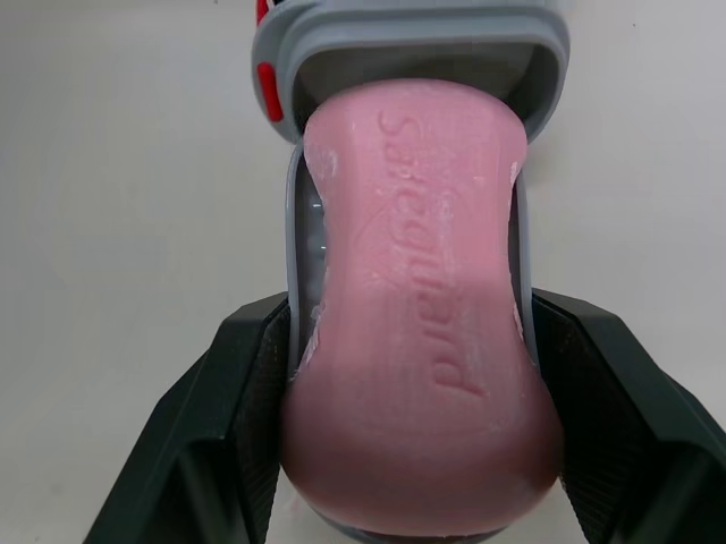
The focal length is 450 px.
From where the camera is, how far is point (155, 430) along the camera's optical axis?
60 mm

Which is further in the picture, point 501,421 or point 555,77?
point 555,77

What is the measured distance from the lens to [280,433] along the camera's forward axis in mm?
75

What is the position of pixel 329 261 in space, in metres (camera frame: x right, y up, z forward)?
(-0.006, 0.002, 0.081)

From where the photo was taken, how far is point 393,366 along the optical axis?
0.067 meters

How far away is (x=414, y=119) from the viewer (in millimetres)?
81

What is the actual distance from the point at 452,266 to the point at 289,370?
3.7 cm

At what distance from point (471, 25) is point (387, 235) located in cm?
4.3

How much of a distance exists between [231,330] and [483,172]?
5.3 centimetres

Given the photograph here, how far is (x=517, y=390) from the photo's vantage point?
68 millimetres

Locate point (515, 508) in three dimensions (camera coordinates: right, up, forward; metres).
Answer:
(0.023, -0.036, 0.066)

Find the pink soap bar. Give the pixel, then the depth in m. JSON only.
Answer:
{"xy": [408, 204], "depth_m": 0.076}

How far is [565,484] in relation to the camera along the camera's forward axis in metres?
0.077

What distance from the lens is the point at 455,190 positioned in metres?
0.078

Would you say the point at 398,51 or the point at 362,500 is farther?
the point at 398,51

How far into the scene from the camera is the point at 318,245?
0.092m

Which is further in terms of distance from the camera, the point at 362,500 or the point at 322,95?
the point at 322,95

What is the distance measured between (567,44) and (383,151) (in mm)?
42
